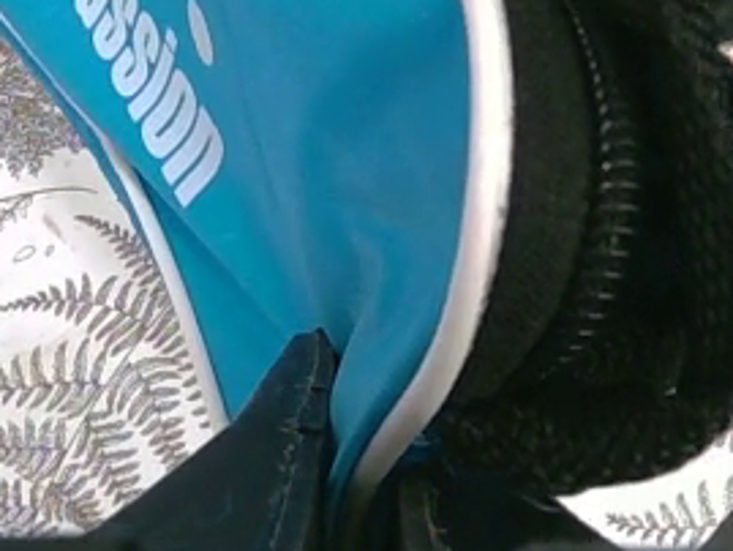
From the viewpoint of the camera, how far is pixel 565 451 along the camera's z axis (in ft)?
0.343

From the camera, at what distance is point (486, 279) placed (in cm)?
10.0

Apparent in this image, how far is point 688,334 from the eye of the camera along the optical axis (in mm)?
103

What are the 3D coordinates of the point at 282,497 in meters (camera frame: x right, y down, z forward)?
(-0.007, 0.019, 0.090)

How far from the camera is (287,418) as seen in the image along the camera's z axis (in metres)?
0.111

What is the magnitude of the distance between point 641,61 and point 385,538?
0.055 metres

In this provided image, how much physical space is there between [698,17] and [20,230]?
31.8 cm

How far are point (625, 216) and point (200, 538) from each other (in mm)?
52

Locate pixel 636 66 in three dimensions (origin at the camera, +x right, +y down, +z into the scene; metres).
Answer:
(0.028, -0.022, 0.110)

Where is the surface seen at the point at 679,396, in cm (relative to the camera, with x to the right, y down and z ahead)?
(3.0, 1.2, 10.2)

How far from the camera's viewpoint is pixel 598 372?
0.350ft

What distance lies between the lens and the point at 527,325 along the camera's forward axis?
0.104 meters

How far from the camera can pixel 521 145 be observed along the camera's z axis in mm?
102

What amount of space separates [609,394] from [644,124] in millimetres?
28

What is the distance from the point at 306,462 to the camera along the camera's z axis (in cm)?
10.0

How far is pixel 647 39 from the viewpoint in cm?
10.9

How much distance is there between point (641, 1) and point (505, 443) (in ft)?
0.157

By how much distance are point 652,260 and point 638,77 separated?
19 millimetres
